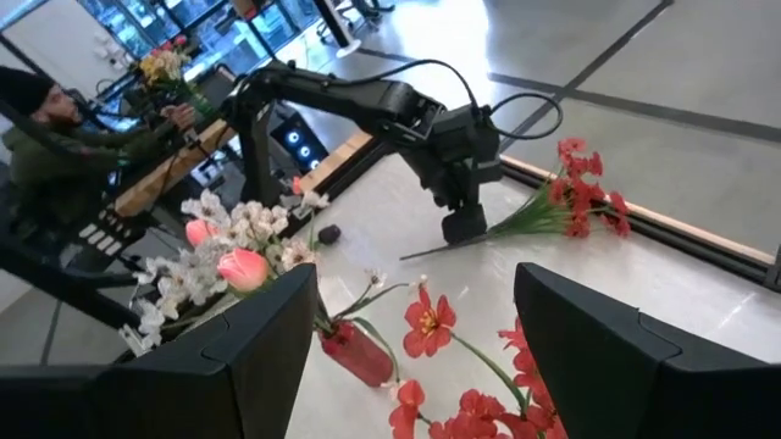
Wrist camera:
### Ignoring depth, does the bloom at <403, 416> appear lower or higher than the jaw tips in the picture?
lower

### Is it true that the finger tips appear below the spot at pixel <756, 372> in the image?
nope

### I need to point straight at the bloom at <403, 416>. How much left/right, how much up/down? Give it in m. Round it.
left by 0.00 m, down by 0.15 m

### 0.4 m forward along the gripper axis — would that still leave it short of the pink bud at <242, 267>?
nope

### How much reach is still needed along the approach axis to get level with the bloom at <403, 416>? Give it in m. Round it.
approximately 0.09 m

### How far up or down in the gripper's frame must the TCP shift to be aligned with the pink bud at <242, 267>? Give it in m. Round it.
down by 0.10 m

